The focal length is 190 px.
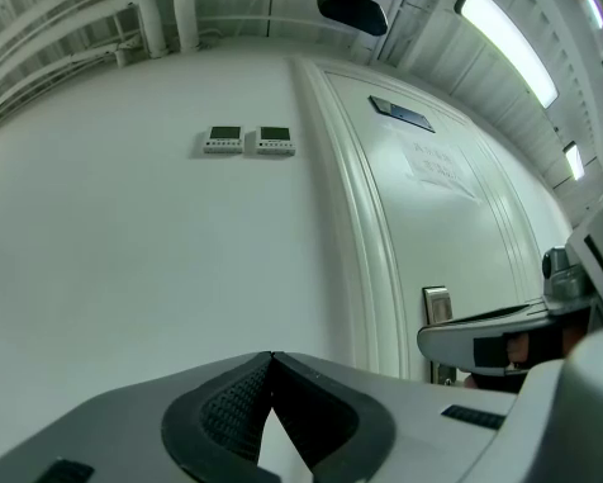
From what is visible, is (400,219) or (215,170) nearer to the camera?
(215,170)

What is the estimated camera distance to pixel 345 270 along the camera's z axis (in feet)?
1.068

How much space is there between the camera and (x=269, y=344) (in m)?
0.248

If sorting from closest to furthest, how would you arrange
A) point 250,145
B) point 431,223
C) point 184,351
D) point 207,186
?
1. point 184,351
2. point 207,186
3. point 250,145
4. point 431,223

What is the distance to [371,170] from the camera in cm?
46.0

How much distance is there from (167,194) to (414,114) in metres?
0.987

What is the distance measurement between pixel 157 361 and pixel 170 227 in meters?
0.220

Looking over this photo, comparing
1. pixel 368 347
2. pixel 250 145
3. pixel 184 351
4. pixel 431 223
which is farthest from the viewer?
pixel 431 223

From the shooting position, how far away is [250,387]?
0.245 ft

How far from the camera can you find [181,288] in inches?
9.76

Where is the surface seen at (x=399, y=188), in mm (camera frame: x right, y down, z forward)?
(247, -135, 463)

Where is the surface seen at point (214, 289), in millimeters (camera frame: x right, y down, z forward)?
(-129, 72, 260)

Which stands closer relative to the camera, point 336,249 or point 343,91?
point 336,249

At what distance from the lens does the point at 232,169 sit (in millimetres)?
361

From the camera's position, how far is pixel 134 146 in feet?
1.106

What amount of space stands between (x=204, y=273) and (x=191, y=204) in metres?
0.134

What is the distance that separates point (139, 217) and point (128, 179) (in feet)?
0.378

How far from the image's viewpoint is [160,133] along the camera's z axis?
0.367 meters

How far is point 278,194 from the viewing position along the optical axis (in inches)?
14.14

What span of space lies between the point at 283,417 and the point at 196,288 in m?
0.230

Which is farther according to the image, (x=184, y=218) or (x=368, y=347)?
(x=184, y=218)

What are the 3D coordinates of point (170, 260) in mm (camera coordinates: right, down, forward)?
(-208, 27, 260)

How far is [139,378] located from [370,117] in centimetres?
88.5
